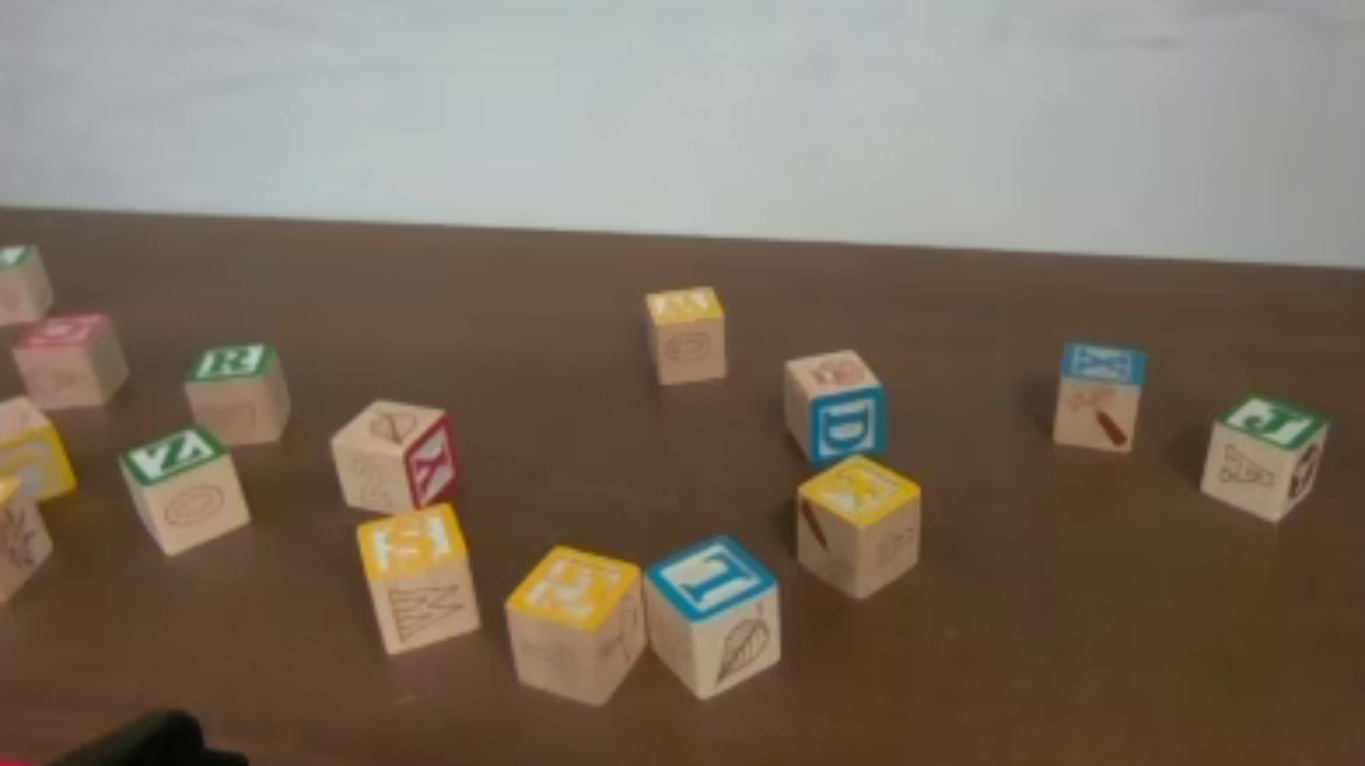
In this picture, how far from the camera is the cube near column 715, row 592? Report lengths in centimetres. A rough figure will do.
33 centimetres
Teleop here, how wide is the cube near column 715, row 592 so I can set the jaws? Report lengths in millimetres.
40 millimetres
